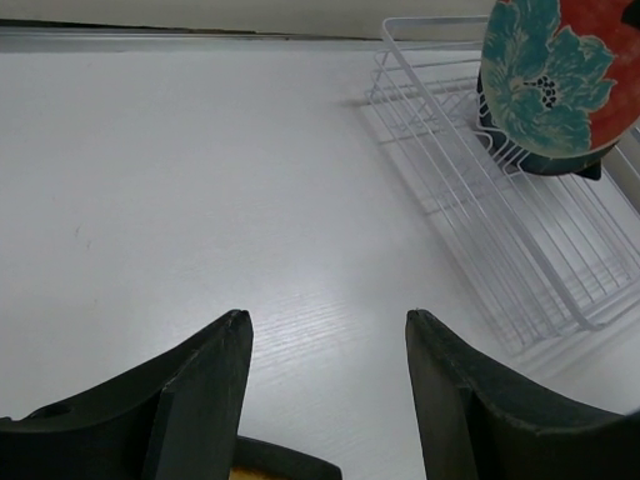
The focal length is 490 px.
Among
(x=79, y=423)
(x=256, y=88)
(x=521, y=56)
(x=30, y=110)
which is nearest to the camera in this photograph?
(x=79, y=423)

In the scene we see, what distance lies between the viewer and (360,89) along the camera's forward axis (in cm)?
66.4

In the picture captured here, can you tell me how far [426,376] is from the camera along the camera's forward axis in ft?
0.368

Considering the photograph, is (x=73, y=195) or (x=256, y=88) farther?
(x=256, y=88)

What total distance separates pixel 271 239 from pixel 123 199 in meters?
0.144

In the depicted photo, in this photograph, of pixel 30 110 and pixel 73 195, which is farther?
pixel 30 110

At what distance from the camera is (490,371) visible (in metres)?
0.090

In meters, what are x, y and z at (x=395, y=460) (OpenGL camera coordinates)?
(0.067, -0.195, -0.419)

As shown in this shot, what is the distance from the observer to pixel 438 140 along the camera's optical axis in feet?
2.163

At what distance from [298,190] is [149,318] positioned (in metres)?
0.209

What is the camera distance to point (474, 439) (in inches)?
2.76

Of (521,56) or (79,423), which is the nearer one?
(79,423)

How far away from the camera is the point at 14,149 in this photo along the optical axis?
46.0cm

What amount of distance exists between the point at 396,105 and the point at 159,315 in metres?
0.424

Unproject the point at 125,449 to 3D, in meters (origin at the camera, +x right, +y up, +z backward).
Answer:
(-0.027, -0.029, -0.067)

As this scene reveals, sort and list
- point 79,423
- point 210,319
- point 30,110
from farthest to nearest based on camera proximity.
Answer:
point 30,110 > point 210,319 > point 79,423

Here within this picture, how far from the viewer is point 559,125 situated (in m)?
0.526

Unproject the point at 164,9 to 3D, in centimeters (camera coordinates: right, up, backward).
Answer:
(-18.1, 26.9, -59.2)

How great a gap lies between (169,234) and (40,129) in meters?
0.159

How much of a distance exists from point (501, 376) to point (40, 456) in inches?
2.86

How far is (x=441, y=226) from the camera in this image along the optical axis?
22.93 inches

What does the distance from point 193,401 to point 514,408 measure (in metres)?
0.059

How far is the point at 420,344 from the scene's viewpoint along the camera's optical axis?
12.0 cm
